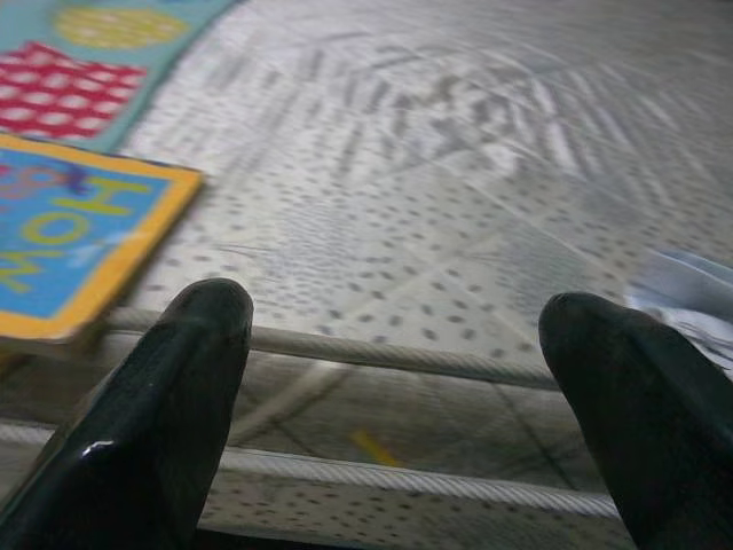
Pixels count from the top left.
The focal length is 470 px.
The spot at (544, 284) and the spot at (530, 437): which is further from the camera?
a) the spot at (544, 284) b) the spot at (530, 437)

a

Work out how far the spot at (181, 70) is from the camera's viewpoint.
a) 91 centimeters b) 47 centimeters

b

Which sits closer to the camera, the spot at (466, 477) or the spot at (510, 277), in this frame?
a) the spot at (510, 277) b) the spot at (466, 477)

b

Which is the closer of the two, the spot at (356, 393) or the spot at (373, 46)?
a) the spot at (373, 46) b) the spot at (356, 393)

b

